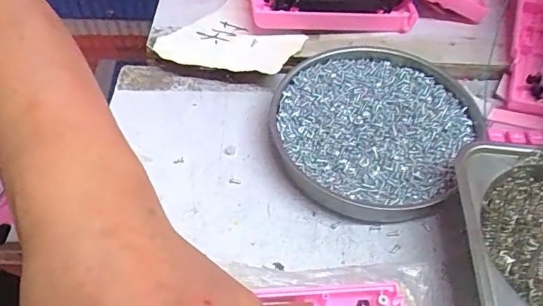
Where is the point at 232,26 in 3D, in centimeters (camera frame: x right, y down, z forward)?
(-3.1, -10.0, 37.5)

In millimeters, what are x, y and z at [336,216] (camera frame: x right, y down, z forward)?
(40, 39, 294)

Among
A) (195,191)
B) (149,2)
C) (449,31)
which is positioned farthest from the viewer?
(149,2)

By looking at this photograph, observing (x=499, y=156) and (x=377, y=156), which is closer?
(x=499, y=156)

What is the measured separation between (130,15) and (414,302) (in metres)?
1.205

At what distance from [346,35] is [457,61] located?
0.087 meters

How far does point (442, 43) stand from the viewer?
380 mm

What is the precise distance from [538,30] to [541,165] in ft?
0.482

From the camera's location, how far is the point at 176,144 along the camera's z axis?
0.325 m

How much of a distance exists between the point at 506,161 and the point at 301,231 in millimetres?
125

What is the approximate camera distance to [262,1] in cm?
36.6

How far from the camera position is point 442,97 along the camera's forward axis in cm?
33.4

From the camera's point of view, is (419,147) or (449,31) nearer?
(419,147)

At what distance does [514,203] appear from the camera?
25.7 cm

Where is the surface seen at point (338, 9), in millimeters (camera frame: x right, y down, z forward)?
(51, -109, 361)

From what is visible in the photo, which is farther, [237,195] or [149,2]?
[149,2]

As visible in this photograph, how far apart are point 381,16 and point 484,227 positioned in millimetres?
188

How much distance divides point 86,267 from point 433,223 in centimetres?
21.0

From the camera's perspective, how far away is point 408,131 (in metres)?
0.320

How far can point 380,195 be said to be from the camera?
29.5 centimetres

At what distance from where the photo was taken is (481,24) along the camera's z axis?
0.394 metres

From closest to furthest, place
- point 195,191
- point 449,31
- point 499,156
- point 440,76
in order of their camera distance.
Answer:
point 499,156, point 195,191, point 440,76, point 449,31

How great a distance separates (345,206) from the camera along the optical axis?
0.958 feet
